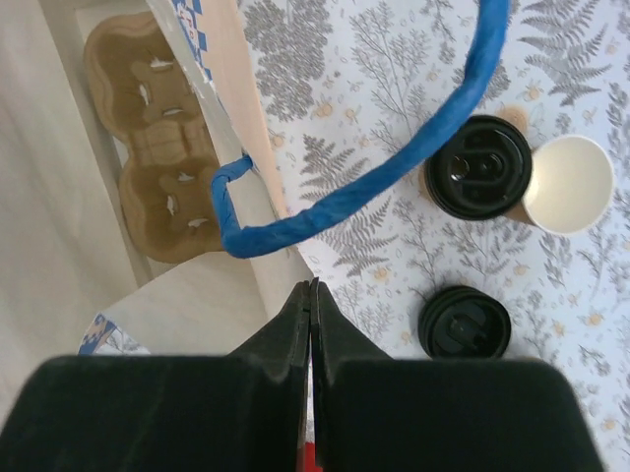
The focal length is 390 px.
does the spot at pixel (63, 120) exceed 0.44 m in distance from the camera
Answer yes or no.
no
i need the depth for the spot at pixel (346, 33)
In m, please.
around 0.39 m
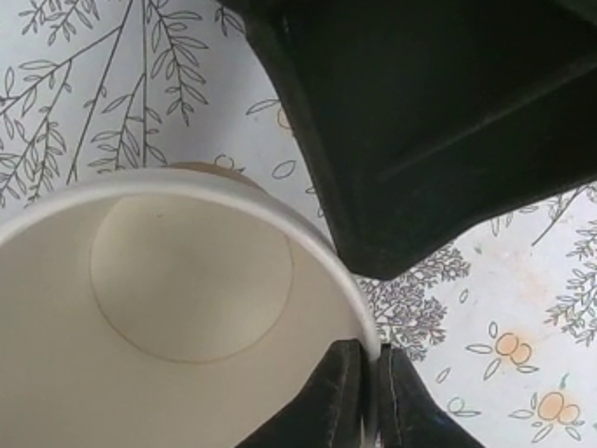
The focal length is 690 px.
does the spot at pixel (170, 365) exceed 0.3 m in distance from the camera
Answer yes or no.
no
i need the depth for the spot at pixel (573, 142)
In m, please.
around 0.10 m
